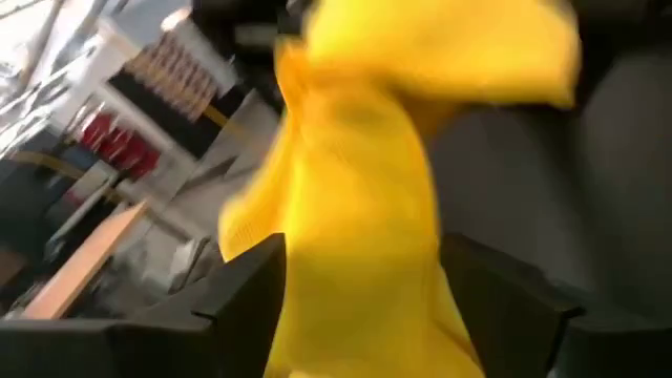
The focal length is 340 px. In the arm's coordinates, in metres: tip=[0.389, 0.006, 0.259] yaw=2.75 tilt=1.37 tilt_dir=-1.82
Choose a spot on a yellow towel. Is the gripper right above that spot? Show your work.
Yellow towel: at (343, 140)
Where the gripper would land: (388, 272)
Offset right in the picture ~ 0.006 m (measured in the arm's xy plane; from this camera angle, the point appears left of the landing spot)
Offset up in the picture ~ 0.032 m
Picture right, in the arm's axes = (cos(yaw), sin(yaw)) = (cos(2.75), sin(2.75)) = (-0.924, 0.382)
Picture up, in the arm's axes = (-sin(yaw), cos(yaw)) = (-0.382, -0.924)
Move = offset right * picture right + offset up * picture up = 0.006 * (-0.924, 0.382) + 0.032 * (-0.382, -0.924) = (-0.018, -0.027) m
Target = tip + move = (0.389, 0.006) + (-0.018, -0.027) = (0.371, -0.021) m
Distance to move = sqrt((-0.018)**2 + (-0.027)**2) = 0.032 m
Lined up (within 0.02 m)? 0.032 >= 0.02, so no
